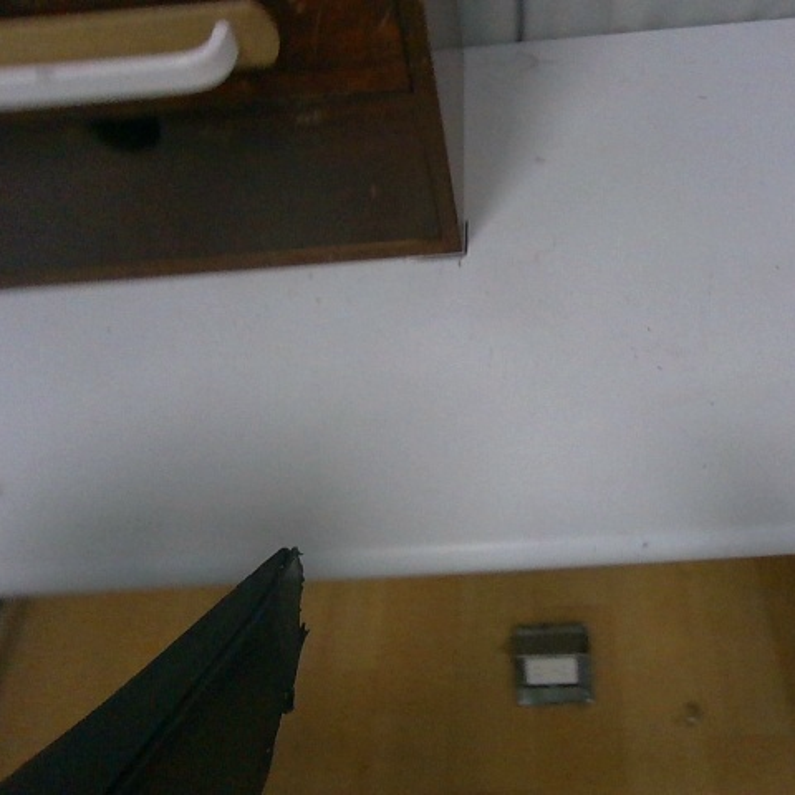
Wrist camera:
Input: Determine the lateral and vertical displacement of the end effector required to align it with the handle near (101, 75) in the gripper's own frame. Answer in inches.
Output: Left 7.2 inches and up 2.0 inches.
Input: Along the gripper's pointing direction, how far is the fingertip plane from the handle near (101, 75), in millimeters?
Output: About 252 millimeters.
